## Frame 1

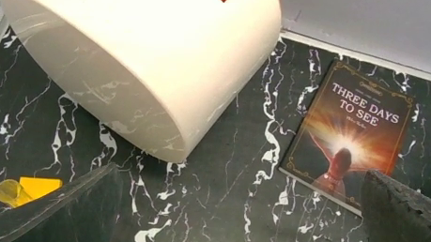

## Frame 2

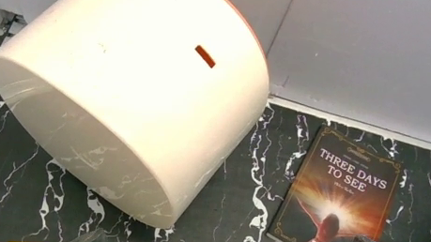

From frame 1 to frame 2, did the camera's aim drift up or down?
up

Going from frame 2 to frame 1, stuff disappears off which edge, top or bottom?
top

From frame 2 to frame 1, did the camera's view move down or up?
down

